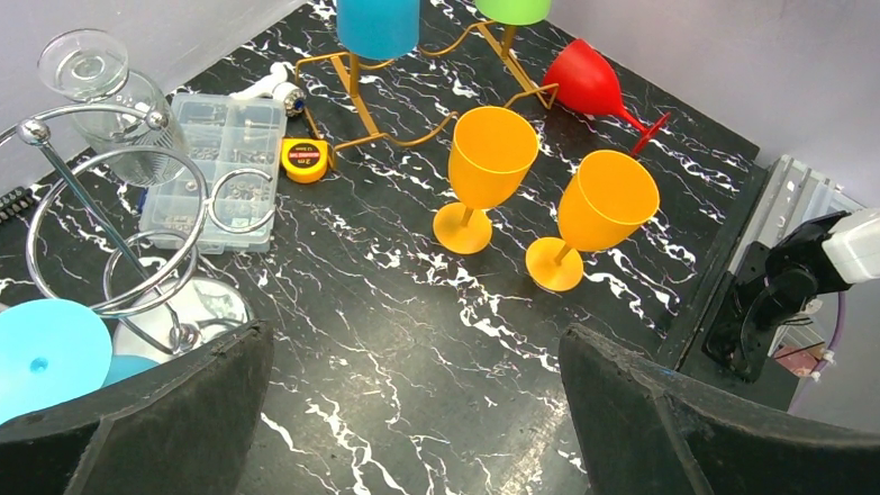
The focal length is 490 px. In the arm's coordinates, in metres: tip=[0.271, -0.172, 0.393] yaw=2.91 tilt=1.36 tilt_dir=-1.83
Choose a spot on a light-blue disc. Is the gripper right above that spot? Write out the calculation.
Light-blue disc: pixel (32, 362)
Where the gripper would land: (363, 466)
Error right in the image ≈ -0.187 m
Error up in the image ≈ 0.024 m
Image right, in the arm's axes = (cos(yaw), sin(yaw)) = (cos(2.91), sin(2.91)) = (-0.973, 0.230)
Image up, in the arm's axes = (-sin(yaw), cos(yaw)) = (-0.230, -0.973)
Move = error right × image right + error up × image up = -0.187 × (-0.973, 0.230) + 0.024 × (-0.230, -0.973) = (0.176, -0.066) m
New position = tip + move = (0.271, -0.172) + (0.176, -0.066) = (0.447, -0.238) m
Distance to move = √(0.176² + (-0.066)²) = 0.188 m
Lined up (within 0.02 m)? 0.188 ≥ 0.02, so no
